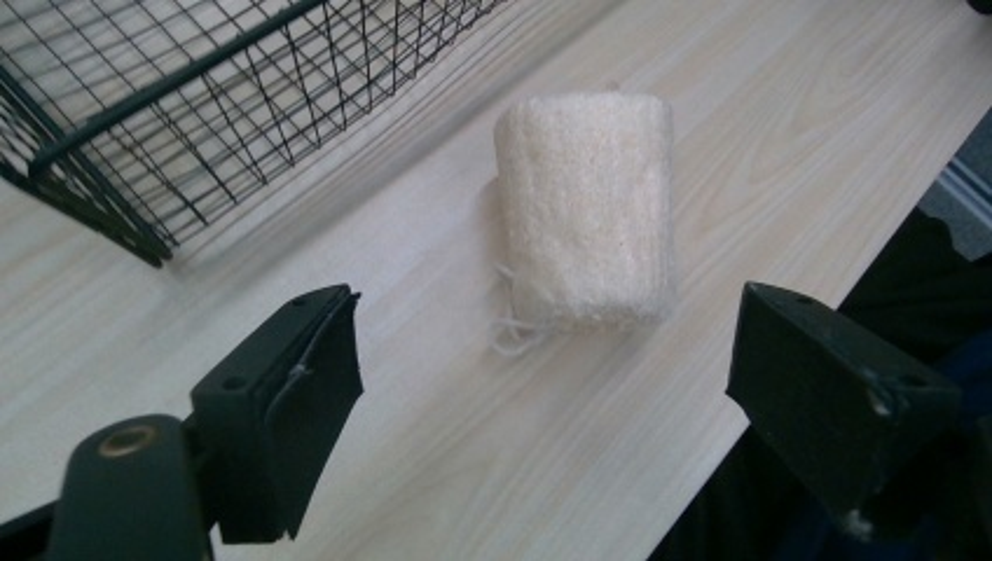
Query: Tell me if the cream fuzzy roll at 583,143 would slide into a 10 centimeters opening without touching the sides. (yes/no)
Result: yes
Query: Could you estimate how far the cream fuzzy roll at 583,143 is from the camera in centimeters? Roughly is fine.
Result: 17 centimeters
